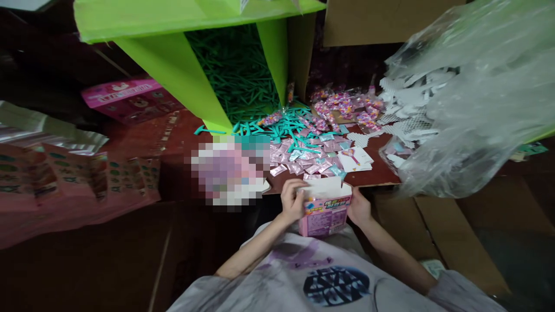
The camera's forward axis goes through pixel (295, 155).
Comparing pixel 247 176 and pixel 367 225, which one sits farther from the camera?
pixel 247 176

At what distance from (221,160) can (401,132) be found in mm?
684

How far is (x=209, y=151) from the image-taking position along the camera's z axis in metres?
0.462

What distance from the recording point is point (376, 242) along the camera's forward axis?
30.7 centimetres

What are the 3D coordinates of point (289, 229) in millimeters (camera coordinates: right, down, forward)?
(-20, 311, 435)

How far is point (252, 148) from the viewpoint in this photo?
477mm

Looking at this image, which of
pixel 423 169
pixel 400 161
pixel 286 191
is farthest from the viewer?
pixel 400 161

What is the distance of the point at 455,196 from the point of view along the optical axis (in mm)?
389

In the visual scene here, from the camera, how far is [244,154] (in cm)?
46.9

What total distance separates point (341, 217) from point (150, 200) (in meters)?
0.509

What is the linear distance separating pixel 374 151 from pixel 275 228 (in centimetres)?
44.8

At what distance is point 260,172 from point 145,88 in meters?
0.555

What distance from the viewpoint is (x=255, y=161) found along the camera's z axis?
1.511ft

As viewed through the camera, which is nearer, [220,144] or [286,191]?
[286,191]

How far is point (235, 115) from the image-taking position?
0.551 metres

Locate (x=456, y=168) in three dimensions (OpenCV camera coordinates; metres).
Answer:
(0.493, 0.053, 0.426)

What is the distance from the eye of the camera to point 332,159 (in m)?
0.473

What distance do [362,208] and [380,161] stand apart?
0.246 meters

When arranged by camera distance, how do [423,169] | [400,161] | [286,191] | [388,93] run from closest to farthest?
[286,191] < [423,169] < [400,161] < [388,93]

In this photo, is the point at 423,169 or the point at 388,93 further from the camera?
the point at 388,93

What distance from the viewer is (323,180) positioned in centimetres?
35.1

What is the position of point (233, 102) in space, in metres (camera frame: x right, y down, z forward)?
(-0.265, -0.297, 0.583)

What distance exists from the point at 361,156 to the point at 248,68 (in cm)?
63.2
